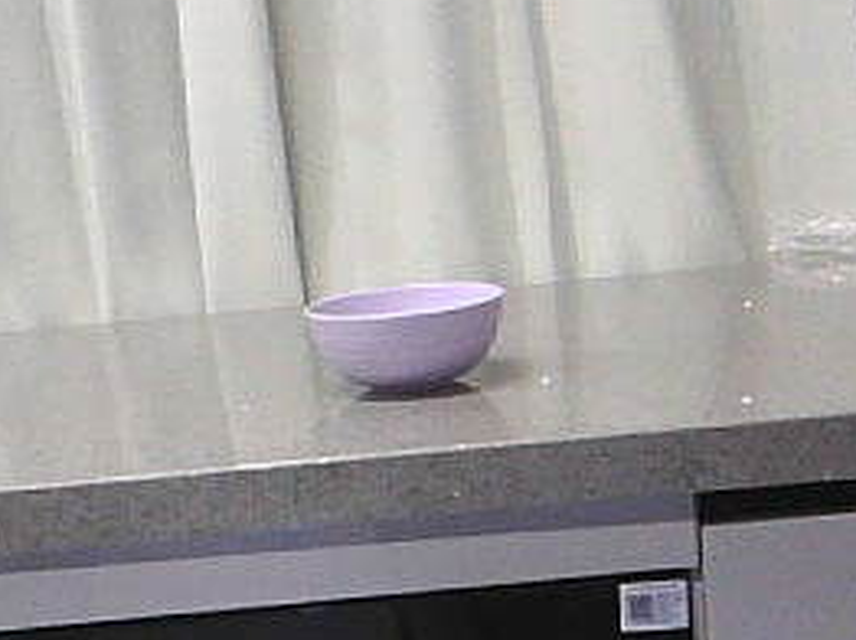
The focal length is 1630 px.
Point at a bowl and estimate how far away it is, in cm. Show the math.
Location: (393, 337)
Edges: (317, 345), (496, 331)
Apparent span = √((496 − 317)² + (345 − 331)²) = 180 px
Actual span ≈ 11.5 cm
Depth = focal length × actual span / apparent span = 1630 × 11.5 / 180 = 104.1 cm
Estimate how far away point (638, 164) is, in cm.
148.2
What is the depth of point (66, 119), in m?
1.49
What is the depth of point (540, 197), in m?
1.50
